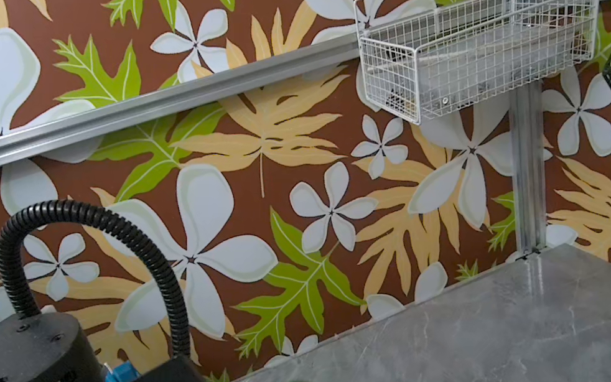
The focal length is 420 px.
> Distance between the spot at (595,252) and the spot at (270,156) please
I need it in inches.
approx. 21.9 in
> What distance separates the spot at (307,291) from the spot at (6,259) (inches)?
approx. 21.5 in
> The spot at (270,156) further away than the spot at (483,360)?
yes
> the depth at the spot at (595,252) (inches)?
approx. 27.0 in
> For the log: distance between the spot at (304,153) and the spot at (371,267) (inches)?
approx. 9.0 in
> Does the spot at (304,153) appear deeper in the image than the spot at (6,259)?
yes
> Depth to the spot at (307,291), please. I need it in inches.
approx. 27.8 in
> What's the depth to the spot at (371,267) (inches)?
approx. 28.8 in
